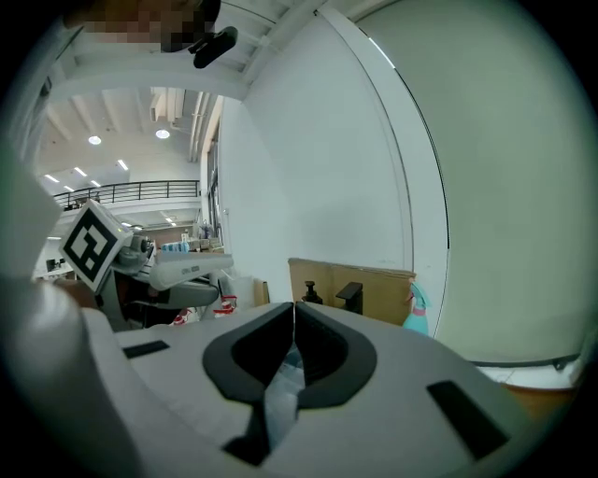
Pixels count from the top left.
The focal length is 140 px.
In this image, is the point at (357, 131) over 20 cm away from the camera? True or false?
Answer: true
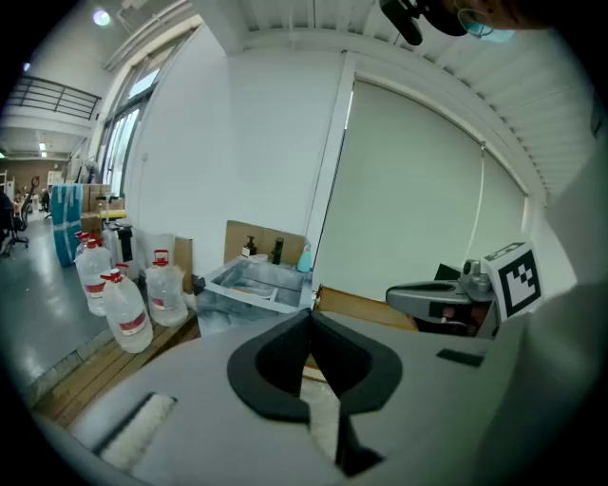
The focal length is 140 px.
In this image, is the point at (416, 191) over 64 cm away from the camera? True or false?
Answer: true
